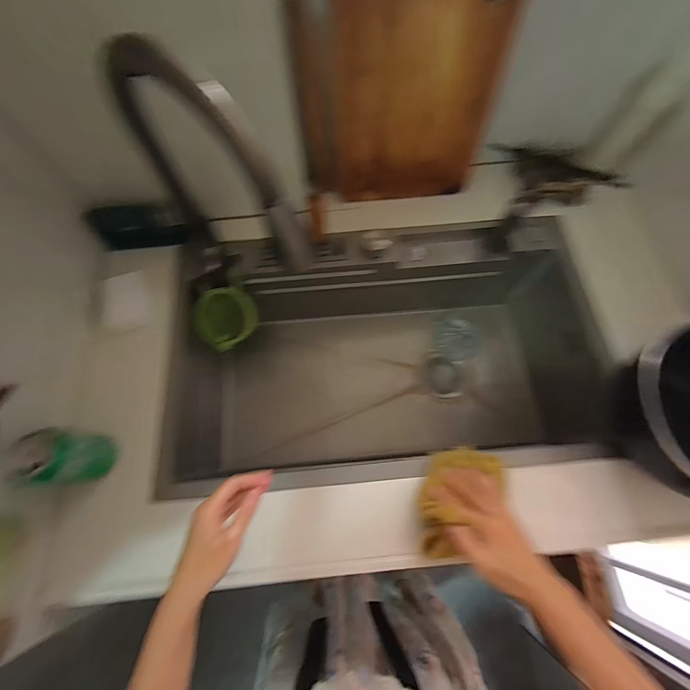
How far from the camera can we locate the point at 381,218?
24.30 inches

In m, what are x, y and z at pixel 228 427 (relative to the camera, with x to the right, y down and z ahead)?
(-0.238, 0.168, 0.660)

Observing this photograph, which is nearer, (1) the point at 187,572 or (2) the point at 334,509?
(1) the point at 187,572

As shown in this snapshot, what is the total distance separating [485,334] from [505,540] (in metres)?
0.423

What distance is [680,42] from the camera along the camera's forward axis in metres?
0.471

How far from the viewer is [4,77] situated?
0.462m

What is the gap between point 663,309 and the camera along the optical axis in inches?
23.98

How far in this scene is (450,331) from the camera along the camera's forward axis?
0.727 m

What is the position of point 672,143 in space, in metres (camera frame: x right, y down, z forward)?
(0.534, -0.329, 0.527)

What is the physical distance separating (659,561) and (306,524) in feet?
3.248

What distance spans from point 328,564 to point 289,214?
0.449 meters

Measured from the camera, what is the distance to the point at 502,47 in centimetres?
44.4

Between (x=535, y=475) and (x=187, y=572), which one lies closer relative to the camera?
(x=187, y=572)

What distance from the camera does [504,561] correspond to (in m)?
0.367

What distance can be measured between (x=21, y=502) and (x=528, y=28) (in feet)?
3.116

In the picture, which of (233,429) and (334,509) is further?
(233,429)

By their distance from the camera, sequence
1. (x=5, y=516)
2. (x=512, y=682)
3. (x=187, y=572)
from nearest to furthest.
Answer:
(x=187, y=572) < (x=5, y=516) < (x=512, y=682)

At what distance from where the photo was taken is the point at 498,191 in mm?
631

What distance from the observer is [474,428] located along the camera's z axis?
2.231ft

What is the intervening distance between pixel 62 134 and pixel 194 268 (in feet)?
0.993

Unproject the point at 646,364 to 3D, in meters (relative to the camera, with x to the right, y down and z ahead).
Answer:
(0.372, 0.024, 0.399)

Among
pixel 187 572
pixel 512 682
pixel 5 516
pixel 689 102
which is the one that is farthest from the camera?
pixel 512 682

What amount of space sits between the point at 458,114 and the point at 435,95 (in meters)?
0.050
